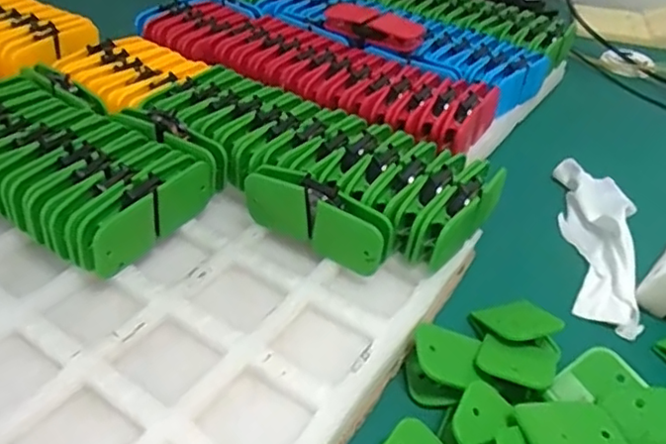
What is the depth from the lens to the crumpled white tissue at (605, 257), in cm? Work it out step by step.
Opposite edges: (608, 176), (628, 340)
Real span across the line of sight: about 14.3 cm
Apparent span = sqrt((628 - 608)^2 + (340 - 176)^2) = 165 px
Focal length: about 610 px
Distance = focal length * real span / apparent span = 610 * 14.3 / 165 = 52.9 cm
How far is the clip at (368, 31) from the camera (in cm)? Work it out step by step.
Opposite edges: (323, 15), (423, 39)
Real span across the line of sight: about 11.8 cm
Apparent span = sqrt((423 - 323)^2 + (39 - 15)^2) = 103 px
Distance = focal length * real span / apparent span = 610 * 11.8 / 103 = 69.9 cm
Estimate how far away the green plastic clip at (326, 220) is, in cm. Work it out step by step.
Opposite edges: (245, 178), (388, 253)
Real span across the line of sight: about 12.1 cm
Apparent span = sqrt((388 - 245)^2 + (253 - 178)^2) = 161 px
Distance = focal length * real span / apparent span = 610 * 12.1 / 161 = 45.8 cm
